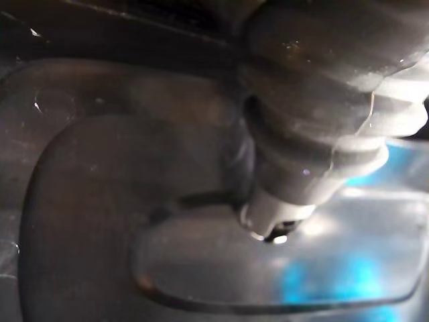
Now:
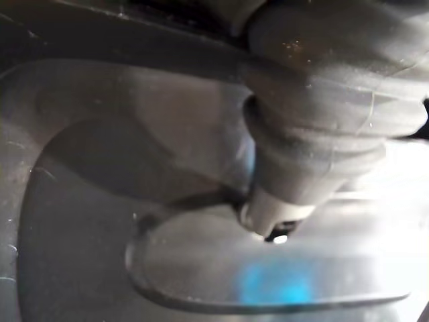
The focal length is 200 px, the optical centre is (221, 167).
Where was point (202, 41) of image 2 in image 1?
on the gripper
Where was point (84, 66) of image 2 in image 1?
moved
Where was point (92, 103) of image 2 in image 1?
moved
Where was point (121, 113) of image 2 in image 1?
moved
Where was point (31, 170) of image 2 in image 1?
moved
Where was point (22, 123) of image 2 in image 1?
moved
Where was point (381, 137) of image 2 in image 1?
on the gripper
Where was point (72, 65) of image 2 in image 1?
moved
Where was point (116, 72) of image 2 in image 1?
moved
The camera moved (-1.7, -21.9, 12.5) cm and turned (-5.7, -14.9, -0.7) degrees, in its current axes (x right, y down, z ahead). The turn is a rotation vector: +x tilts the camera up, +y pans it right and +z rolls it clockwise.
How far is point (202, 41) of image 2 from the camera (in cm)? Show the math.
In image 1: it moves with the camera, so can't triangulate
Depth by eye ~ 6.5 cm
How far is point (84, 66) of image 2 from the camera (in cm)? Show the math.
In image 1: it moved, so can't triangulate
Depth by eye ~ 7.8 cm
